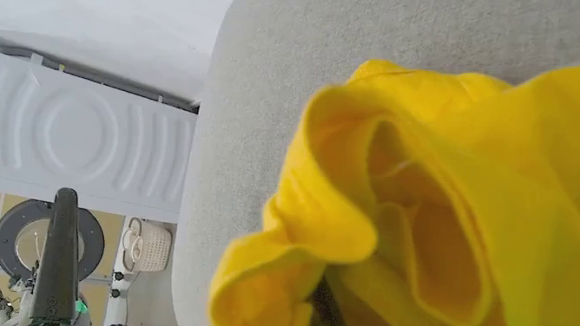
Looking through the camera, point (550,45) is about 6 inches away.
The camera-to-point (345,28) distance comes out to 11 inches.
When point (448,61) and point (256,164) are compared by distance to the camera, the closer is point (448,61).
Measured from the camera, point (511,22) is 7 inches away.
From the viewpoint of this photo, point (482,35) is 7 inches away.
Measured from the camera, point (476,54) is 7 inches away.
